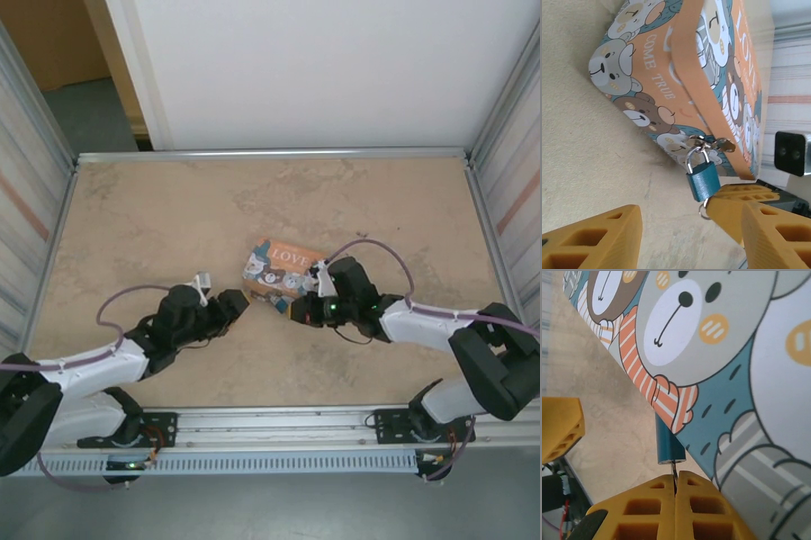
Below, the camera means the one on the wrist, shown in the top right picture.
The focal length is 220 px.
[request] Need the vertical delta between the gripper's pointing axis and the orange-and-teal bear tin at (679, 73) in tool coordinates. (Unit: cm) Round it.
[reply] 5 up
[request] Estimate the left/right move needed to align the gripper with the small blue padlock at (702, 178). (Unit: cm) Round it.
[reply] 1 to the right
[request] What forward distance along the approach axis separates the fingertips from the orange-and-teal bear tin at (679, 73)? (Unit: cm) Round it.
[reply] 4
